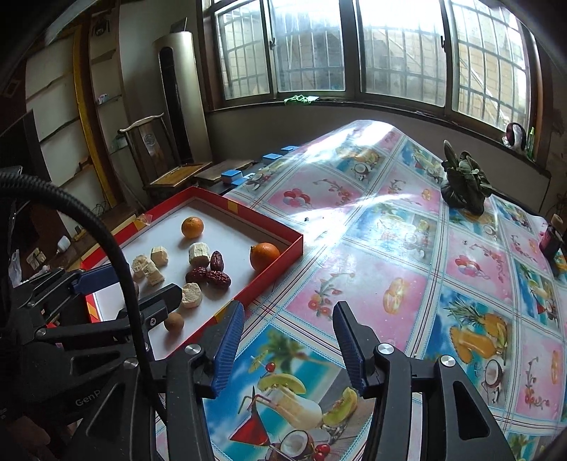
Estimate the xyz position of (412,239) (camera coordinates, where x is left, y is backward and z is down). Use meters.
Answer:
(-0.186, -0.280, -0.019)

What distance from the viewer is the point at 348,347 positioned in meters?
0.090

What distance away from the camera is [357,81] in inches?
40.83

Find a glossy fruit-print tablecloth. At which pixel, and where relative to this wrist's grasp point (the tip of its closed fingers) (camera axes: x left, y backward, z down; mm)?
[407,269], offset (-151, -112, -15)

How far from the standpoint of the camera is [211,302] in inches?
8.86

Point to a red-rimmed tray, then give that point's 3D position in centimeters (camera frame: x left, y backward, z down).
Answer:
[279,260], at (0.6, -23.6, 0.9)

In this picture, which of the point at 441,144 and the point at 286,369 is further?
the point at 441,144

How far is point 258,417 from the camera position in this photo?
0.139 metres

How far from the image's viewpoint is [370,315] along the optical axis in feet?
0.669

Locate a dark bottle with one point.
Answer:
(551,239)

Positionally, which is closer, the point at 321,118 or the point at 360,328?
the point at 360,328

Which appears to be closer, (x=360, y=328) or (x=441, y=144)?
(x=360, y=328)

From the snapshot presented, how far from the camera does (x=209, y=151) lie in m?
1.798

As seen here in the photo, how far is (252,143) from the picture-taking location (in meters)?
1.633

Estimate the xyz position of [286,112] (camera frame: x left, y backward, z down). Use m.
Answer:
(-0.008, -1.318, -0.985)

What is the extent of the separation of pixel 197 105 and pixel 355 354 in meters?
2.061

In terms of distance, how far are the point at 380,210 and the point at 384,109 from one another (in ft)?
3.481

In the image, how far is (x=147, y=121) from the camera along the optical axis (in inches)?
46.76

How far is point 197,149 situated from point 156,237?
66.77 inches

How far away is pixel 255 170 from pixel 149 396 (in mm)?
482
